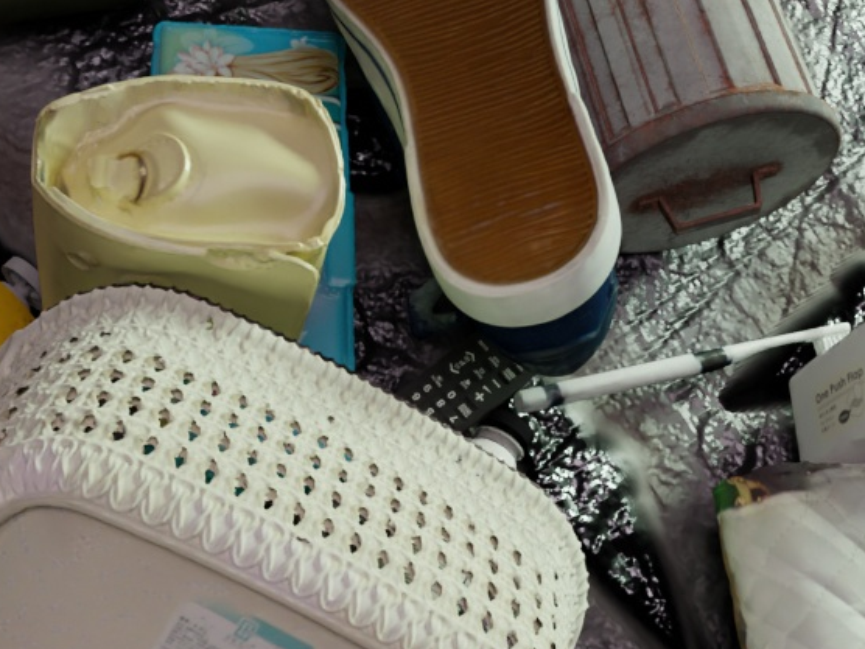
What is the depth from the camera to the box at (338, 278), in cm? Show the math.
Edges: (323, 31), (344, 368)
Actual span across the line of sight ≈ 15.4 cm
Span in pixels = √((344 − 323)² + (368 − 31)²) = 338 px
Focal length ≈ 1430 px
Distance from the camera = focal length × actual span ÷ span in pixels = 1430 × 15.4 ÷ 338 = 65.2 cm
